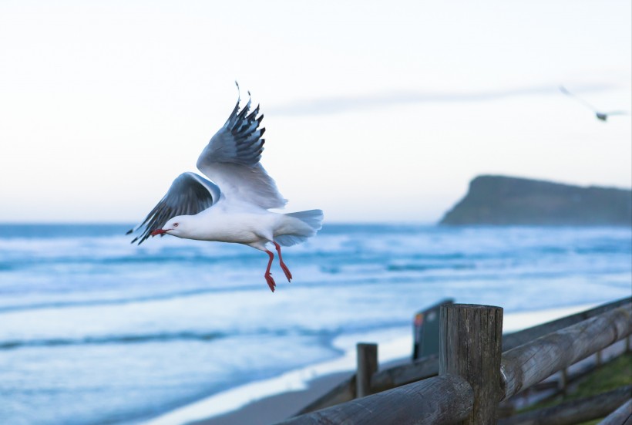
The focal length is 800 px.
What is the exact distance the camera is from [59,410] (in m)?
7.52

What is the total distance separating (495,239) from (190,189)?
4626cm

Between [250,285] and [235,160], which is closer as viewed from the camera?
[235,160]

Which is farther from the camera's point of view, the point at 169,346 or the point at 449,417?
the point at 169,346

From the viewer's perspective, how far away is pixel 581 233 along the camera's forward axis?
189 feet

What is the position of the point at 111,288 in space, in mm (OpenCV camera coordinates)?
(-5014, 1851, 19516)

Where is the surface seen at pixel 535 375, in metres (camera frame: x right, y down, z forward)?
(0.73, 0.54, 2.66)

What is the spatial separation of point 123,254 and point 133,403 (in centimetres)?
2262

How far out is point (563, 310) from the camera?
14.2 metres

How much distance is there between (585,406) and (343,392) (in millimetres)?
1212

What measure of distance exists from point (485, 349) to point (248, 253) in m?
27.1

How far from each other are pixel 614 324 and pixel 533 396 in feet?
14.8

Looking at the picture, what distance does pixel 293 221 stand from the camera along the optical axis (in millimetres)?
2836

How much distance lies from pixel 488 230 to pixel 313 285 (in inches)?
2055

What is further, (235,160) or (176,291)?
(176,291)

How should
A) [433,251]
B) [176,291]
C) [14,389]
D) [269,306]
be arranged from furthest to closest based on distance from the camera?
[433,251] > [176,291] > [269,306] > [14,389]

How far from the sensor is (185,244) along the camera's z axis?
3216 centimetres

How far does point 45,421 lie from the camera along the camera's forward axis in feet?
23.7

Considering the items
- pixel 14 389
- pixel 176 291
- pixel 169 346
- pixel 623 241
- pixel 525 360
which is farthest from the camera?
pixel 623 241

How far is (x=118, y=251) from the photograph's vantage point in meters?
31.7

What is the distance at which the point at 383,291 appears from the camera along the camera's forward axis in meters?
18.5

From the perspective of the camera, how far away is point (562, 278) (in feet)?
69.8

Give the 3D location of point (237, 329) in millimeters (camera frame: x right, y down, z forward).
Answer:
(-1217, 1805, 12273)
